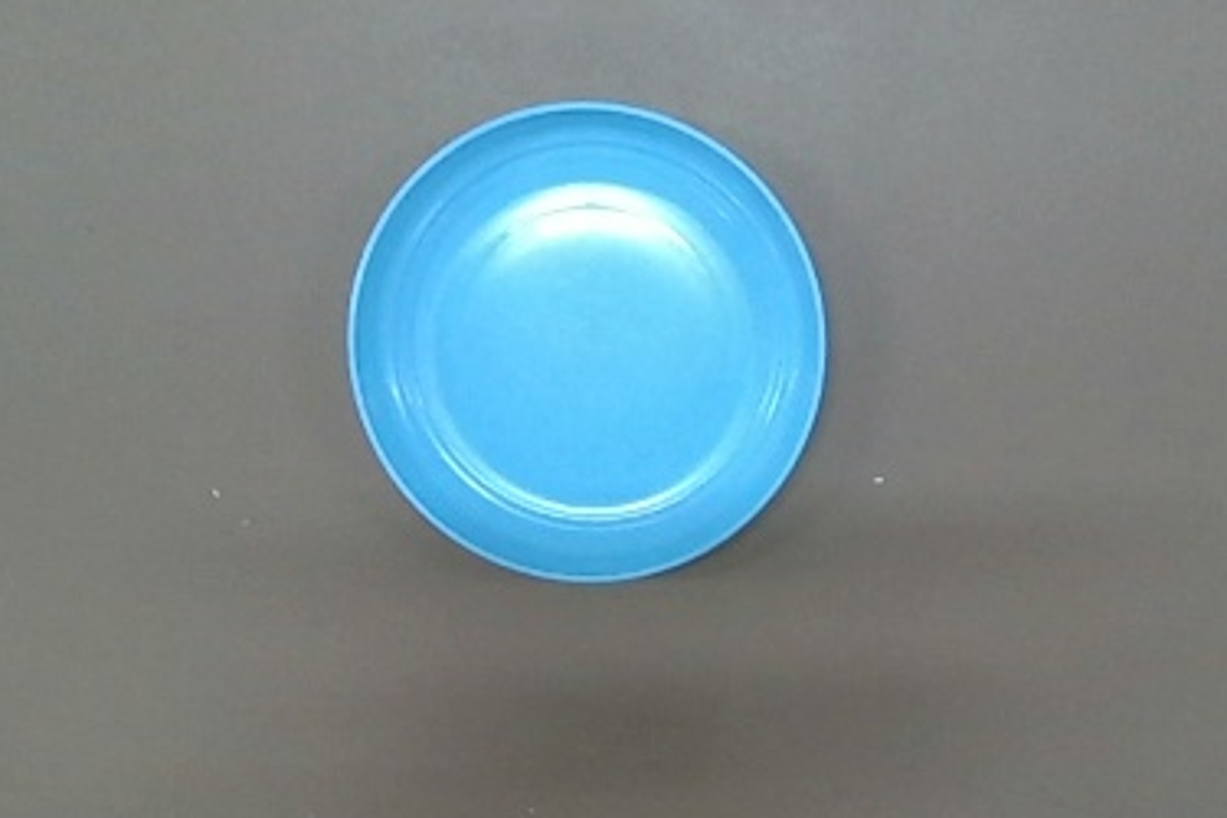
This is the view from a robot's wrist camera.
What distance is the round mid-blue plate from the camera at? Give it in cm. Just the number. 53.9
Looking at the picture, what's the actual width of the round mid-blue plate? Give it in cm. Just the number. 19.5
